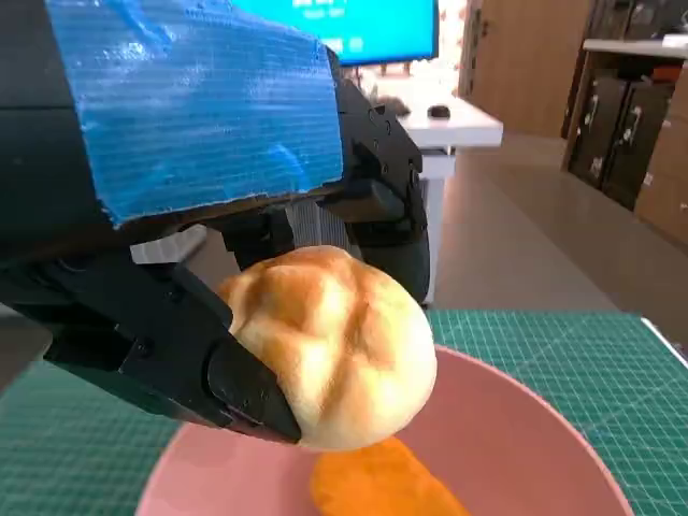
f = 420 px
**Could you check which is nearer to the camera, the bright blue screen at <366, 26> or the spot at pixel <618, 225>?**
The bright blue screen at <366, 26>

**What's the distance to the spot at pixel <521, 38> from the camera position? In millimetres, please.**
2821 millimetres

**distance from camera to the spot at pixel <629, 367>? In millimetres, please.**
359 millimetres

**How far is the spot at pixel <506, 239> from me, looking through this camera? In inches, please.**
78 inches

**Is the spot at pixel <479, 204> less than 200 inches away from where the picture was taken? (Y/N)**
Y

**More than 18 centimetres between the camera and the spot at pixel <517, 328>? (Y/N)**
Y

